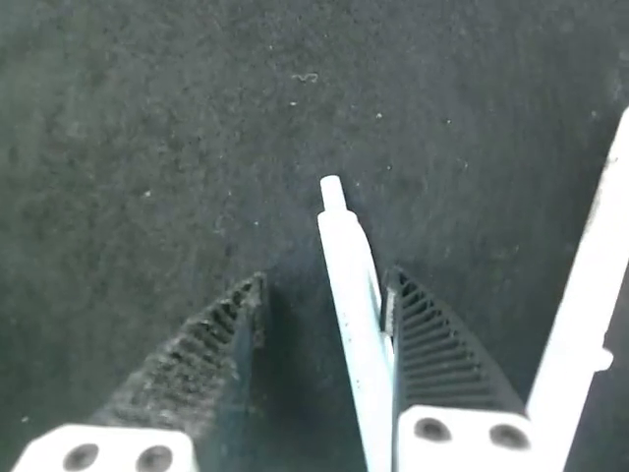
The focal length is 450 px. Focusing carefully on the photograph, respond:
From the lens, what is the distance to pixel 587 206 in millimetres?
136

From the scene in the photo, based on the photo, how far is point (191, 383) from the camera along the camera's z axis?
0.291ft

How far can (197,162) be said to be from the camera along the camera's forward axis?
0.130 m

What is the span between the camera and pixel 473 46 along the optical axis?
138 mm

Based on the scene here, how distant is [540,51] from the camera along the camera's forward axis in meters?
0.139

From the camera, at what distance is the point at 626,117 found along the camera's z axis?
139 millimetres

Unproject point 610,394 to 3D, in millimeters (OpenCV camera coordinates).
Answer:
(88, 47, 129)

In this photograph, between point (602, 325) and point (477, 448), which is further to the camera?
point (602, 325)

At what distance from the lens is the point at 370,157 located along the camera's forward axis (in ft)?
0.441

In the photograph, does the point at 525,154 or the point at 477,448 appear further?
the point at 525,154

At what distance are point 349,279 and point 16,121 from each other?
105 mm

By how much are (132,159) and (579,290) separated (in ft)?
0.445

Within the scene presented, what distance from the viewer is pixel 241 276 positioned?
12.8 centimetres

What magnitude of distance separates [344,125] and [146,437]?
0.320 feet

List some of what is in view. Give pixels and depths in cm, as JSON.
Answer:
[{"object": "white pen", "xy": [352, 296], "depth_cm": 12.6}]

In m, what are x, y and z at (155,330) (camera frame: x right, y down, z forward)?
(-0.043, 0.028, 0.125)

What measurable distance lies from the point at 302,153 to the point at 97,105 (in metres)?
0.061
